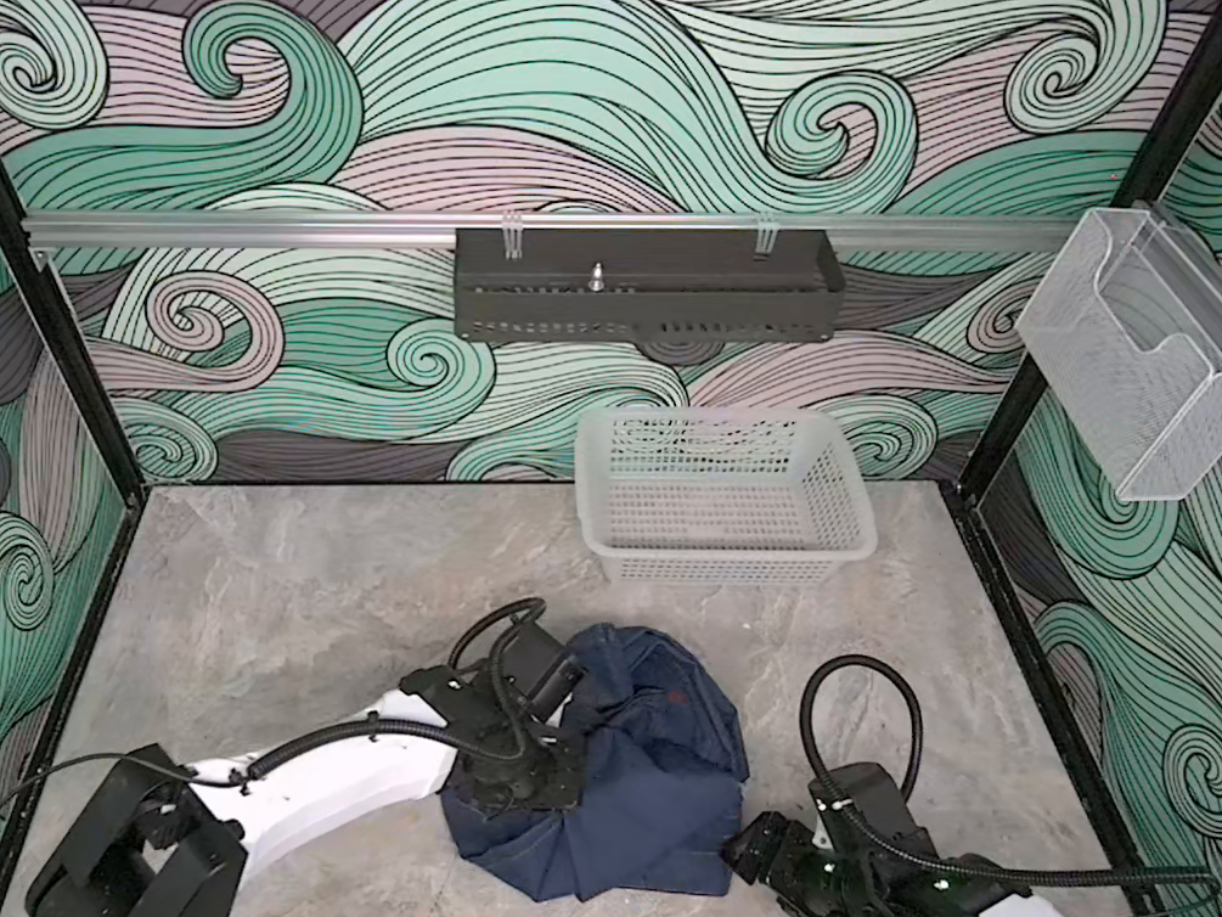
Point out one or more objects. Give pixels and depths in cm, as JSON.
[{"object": "white perforated plastic basket", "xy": [668, 494], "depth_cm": 123.9}]
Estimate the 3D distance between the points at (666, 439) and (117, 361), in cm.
73.6
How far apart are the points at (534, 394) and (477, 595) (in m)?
0.283
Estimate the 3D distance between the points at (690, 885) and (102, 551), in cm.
88.0
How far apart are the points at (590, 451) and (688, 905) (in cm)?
57.5
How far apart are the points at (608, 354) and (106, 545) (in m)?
0.731
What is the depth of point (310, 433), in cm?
123.4
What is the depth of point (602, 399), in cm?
119.9
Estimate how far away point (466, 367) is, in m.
1.151
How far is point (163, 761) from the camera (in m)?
0.480
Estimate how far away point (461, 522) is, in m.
1.218
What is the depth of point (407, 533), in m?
1.206
